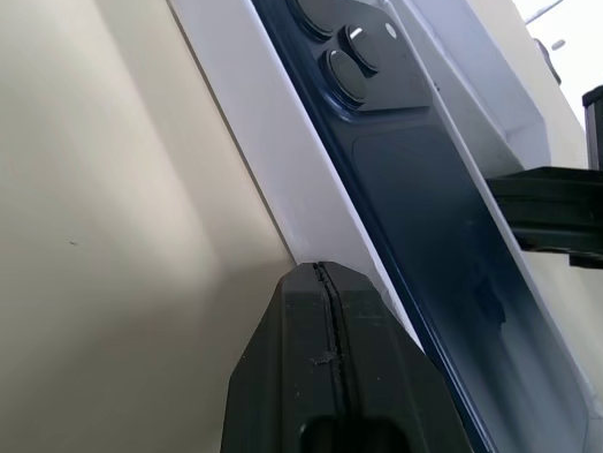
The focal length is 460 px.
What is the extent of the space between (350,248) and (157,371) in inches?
1.79

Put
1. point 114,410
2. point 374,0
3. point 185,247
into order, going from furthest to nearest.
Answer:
point 374,0 > point 185,247 > point 114,410

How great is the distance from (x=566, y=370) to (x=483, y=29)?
193 mm

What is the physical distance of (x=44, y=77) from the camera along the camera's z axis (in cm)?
8.5

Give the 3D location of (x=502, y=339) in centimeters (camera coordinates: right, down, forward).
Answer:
(5.3, 3.0, 12.3)

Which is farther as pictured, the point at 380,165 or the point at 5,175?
the point at 380,165

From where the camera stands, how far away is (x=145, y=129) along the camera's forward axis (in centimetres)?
9.6

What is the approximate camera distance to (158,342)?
0.260ft

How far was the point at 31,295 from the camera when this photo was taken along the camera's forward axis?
0.227 feet

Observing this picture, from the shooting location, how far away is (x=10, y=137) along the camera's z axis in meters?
0.08

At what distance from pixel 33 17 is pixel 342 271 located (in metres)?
0.08

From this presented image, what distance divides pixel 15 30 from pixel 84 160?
29 mm

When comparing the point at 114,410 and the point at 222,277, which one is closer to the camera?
the point at 114,410

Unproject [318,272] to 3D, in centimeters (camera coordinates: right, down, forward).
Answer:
(0.3, 0.9, 8.8)

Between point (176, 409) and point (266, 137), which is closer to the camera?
point (176, 409)

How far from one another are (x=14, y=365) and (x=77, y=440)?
0.049 feet

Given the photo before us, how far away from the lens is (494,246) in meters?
0.15

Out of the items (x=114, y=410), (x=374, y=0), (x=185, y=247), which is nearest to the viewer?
(x=114, y=410)

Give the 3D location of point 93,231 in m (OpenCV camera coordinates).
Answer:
(-0.037, 0.001, 0.079)

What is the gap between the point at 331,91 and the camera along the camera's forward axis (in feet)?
0.37

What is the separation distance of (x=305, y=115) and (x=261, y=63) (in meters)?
0.02

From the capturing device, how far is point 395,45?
0.513ft

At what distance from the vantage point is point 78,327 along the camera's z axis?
7.2cm
